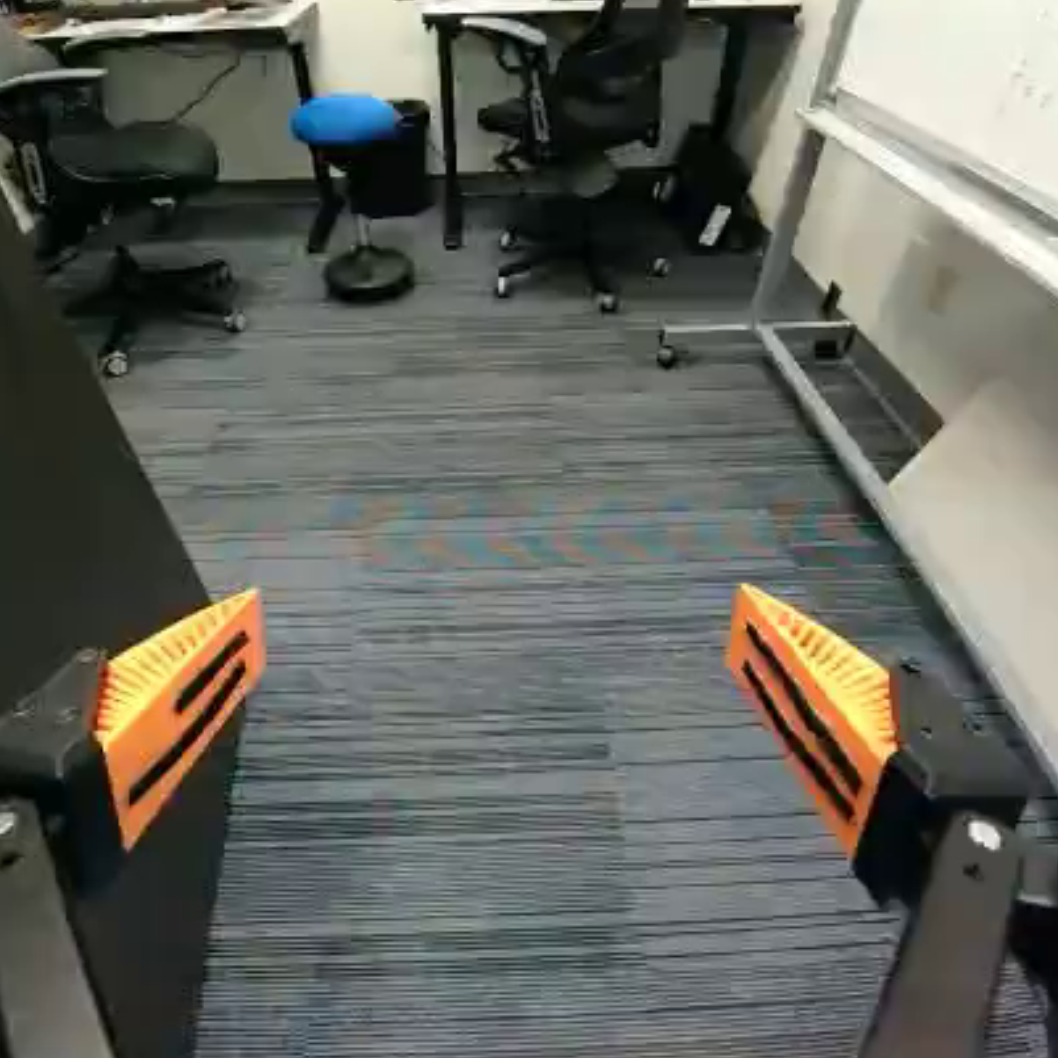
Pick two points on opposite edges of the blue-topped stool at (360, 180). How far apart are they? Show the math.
Actual size ≈ 60.8 cm
Edges: (360, 96), (360, 302)
Size in pixels = 302 - 96 = 206 px
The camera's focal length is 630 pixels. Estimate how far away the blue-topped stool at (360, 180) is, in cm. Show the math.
Distance from the camera = focal length * actual size / size in pixels = 630 * 60.8 / 206 = 185.9 cm
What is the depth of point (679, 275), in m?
2.271
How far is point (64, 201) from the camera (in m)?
1.634
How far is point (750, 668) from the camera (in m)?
0.171
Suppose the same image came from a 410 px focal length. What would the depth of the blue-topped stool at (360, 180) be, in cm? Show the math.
Distance from the camera = focal length * actual size / size in pixels = 410 * 60.8 / 206 = 121.0 cm
